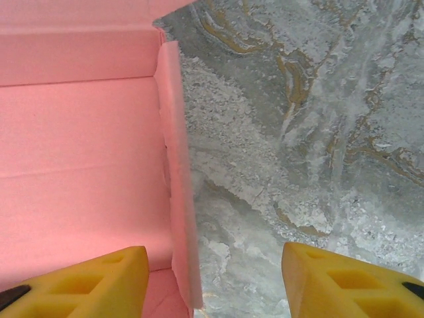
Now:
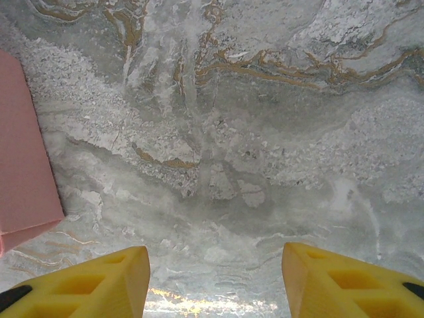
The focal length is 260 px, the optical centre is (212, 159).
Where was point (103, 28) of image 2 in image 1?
[272, 74]
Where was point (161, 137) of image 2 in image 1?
[303, 203]
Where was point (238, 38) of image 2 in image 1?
[386, 130]
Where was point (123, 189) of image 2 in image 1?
[254, 246]
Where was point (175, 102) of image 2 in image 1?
[322, 172]
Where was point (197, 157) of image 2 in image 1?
[329, 228]
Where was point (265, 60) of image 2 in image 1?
[401, 157]
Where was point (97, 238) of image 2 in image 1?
[215, 291]
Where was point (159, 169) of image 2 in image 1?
[294, 233]
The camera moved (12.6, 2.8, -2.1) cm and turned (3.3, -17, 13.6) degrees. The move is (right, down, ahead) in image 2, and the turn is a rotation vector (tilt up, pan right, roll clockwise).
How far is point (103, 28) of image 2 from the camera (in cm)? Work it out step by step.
Match in image 1: (272, 74)
Lens distortion: small
With the camera's turn undone = (272, 74) rotated by (-3.3, 17, -13.6) degrees = (336, 60)
Disparity in x = 336 - 103 = 233 px
Pixels from centre = 336 - 212 = 124 px
Depth = (focal length * move right - pixels from centre * move ahead) / disparity = (260 * 12.6 - 124 * (-2.1)) / 233 = (3276 - (-260.4)) / 233 = 3536.4 / 233 = 15.2 cm
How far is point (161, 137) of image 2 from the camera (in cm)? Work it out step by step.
Match in image 1: (303, 203)
Lens distortion: small
With the camera's turn undone = (303, 203) rotated by (-3.3, 17, -13.6) degrees = (416, 190)
Disparity in x = 416 - 161 = 255 px
Pixels from centre = 416 - 212 = 204 px
Depth = (focal length * move right - pixels from centre * move ahead) / disparity = (260 * 12.6 - 204 * (-2.1)) / 255 = (3276 - (-428.4)) / 255 = 3704.4 / 255 = 14.5 cm
